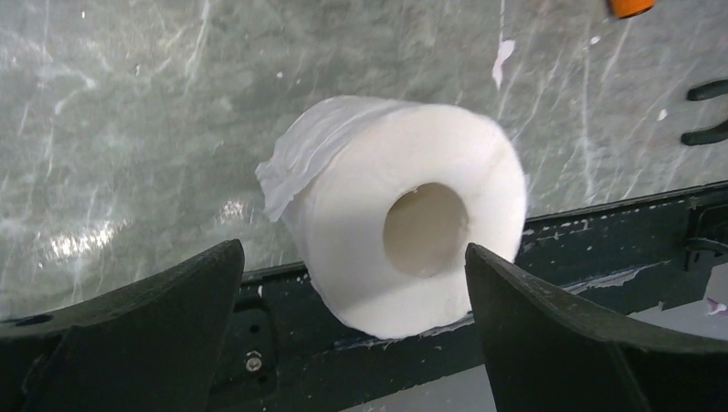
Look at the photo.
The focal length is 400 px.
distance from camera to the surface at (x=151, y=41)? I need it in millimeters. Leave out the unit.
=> 200
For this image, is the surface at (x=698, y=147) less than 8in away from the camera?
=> No
